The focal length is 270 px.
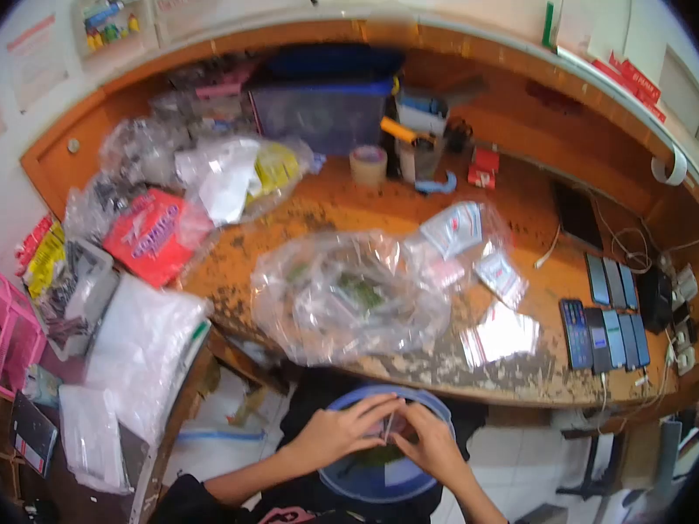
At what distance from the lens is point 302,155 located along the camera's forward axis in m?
0.59

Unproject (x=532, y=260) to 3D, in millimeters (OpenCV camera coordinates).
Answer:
(440, -2, 534)

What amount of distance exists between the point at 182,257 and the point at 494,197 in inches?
31.48

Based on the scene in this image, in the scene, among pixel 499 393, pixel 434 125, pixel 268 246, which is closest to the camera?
pixel 499 393

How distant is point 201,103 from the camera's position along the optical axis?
706 millimetres

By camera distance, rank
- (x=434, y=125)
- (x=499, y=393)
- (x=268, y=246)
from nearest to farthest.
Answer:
1. (x=499, y=393)
2. (x=268, y=246)
3. (x=434, y=125)

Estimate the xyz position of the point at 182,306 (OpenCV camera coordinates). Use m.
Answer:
(-0.324, 0.088, 0.444)

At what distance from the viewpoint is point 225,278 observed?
52.7cm

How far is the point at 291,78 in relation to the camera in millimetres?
607

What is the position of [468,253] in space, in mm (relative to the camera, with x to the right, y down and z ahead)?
(245, -18, 513)

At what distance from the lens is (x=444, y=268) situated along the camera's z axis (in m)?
0.50

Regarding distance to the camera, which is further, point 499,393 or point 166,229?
point 166,229

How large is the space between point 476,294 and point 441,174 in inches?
14.47

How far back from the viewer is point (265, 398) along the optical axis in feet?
3.48

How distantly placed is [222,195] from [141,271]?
27.7 cm

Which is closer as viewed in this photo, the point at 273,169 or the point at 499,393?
the point at 499,393

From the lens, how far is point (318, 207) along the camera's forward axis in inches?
24.75

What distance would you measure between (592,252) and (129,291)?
1215 mm

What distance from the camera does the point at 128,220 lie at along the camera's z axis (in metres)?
0.57

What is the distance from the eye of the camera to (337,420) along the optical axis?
28.3 cm

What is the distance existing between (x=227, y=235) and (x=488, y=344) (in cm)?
60.8

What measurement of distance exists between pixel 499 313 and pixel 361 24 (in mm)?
583
